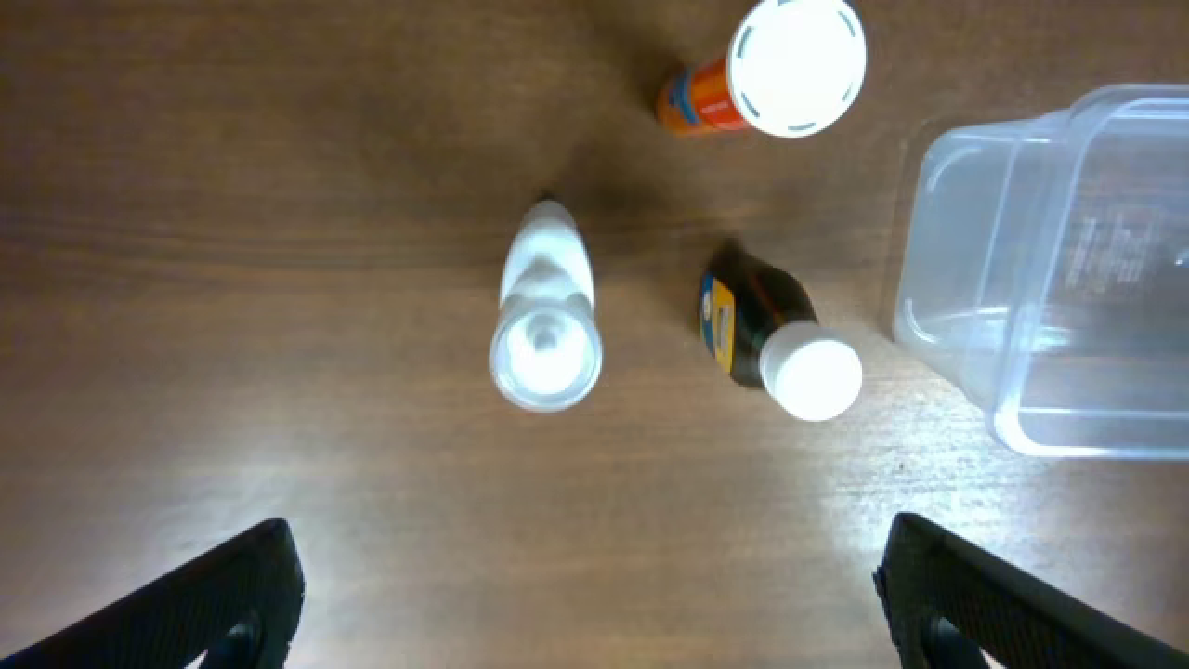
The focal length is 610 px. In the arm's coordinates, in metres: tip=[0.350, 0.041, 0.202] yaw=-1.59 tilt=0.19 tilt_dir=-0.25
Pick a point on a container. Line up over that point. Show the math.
Container: pixel (1080, 268)
Spot straight below the gripper: (582, 388)
Offset right in the picture ~ 0.263 m
Offset up in the picture ~ 0.012 m
Picture right, in the arm's axes = (cos(yaw), sin(yaw)) = (cos(-1.59), sin(-1.59)) = (-0.019, -1.000)
Picture up, in the arm's axes = (-sin(yaw), cos(yaw)) = (1.000, -0.019)
Move = offset right * picture right + offset up * picture up = 0.263 * (-0.019, -1.000) + 0.012 * (1.000, -0.019) = (0.007, -0.263) m
Target = tip + move = (0.350, 0.041) + (0.007, -0.263) = (0.357, -0.222) m
Length of the move = sqrt(0.007**2 + (-0.263)**2) = 0.263 m
Lined up already (within 0.02 m)? 0.263 >= 0.02, so no
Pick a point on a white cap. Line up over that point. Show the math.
White cap: pixel (799, 45)
Spot straight below the gripper: (582, 388)
Offset right in the picture ~ 0.052 m
Offset up in the picture ~ 0.088 m
Picture right, in the arm's axes = (cos(yaw), sin(yaw)) = (cos(-1.59), sin(-1.59)) = (-0.019, -1.000)
Picture up, in the arm's axes = (-sin(yaw), cos(yaw)) = (1.000, -0.019)
Move = offset right * picture right + offset up * picture up = 0.052 * (-0.019, -1.000) + 0.088 * (1.000, -0.019) = (0.087, -0.054) m
Target = tip + move = (0.350, 0.041) + (0.087, -0.054) = (0.437, -0.013) m
Length of the move = sqrt(0.087**2 + (-0.054)**2) = 0.102 m
Lined up already (within 0.02 m)? 0.102 >= 0.02, so no
